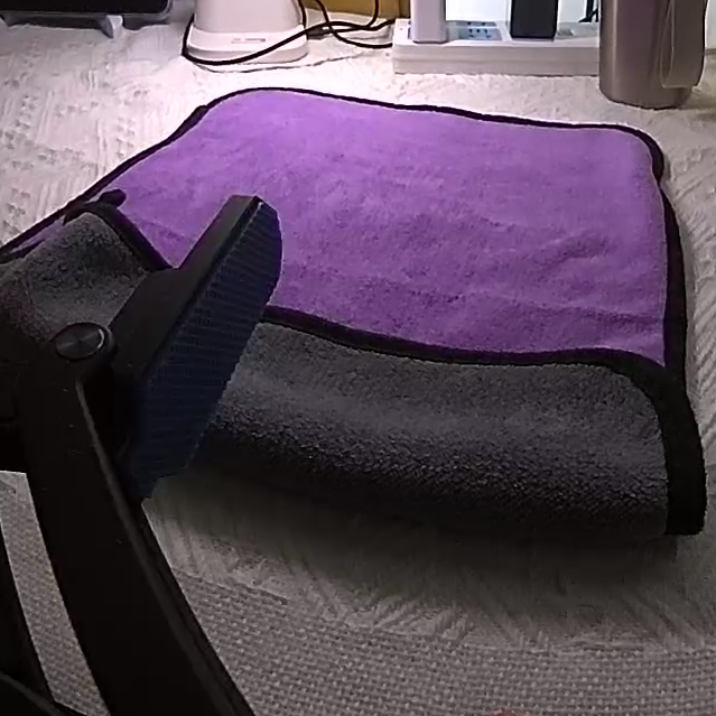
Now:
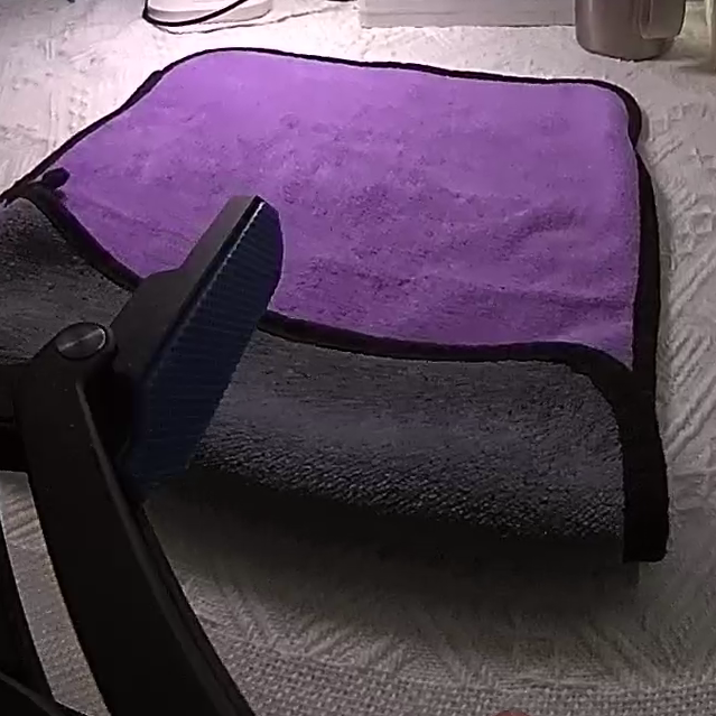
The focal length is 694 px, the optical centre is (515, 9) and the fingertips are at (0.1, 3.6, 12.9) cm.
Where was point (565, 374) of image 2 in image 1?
[605, 375]
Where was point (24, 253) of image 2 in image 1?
[91, 264]
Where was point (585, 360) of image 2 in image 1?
[623, 363]
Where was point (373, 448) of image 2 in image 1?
[439, 435]
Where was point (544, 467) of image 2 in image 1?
[592, 449]
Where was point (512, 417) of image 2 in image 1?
[560, 410]
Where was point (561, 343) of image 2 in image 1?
[601, 349]
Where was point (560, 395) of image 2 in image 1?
[602, 392]
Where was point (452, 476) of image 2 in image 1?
[512, 457]
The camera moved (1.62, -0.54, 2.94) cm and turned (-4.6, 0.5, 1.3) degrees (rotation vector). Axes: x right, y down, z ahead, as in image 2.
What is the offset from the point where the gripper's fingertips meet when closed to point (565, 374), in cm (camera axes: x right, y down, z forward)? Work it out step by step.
Same point in image 1: (605, 375)
Lens distortion: large, but it has little effect on this depth
Corrected for the turn = (605, 375) rotated by (4.6, -0.5, -1.3) degrees = (603, 304)
Parallax in y = 304 - 374 = -70 px
Pixels from centre = 304 - 9 = 295 px
Depth = (focal length · move down - pixels from centre · move ahead) / parallax = (694 · (-0.54) - 295 · 2.94) / (-70) = (-374.76 - 867.3) / (-70) = -1242.06 / (-70) = 17.7 cm
Right of the camera ≈ 1.4 cm
Down from the camera ≈ 10.4 cm
From the fingertips = (right, down, depth) - fingertips = (1.4, 10.4, 17.7) - (0.1, 3.6, 12.9) = (1.3, 6.8, 4.8) cm
Between the fingers? no
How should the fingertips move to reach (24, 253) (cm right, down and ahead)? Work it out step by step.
Same point in image 1: (91, 264)
Lens distortion: too large to triangulate
Estimated depth ≈ 19.4 cm
Right of the camera ≈ -17.9 cm
Down from the camera ≈ 8.9 cm
From the fingertips = (right, down, depth) - fingertips = (-17.9, 8.9, 19.4) - (0.1, 3.6, 12.9) = (-18.0, 5.3, 6.5) cm
Between the fingers? no
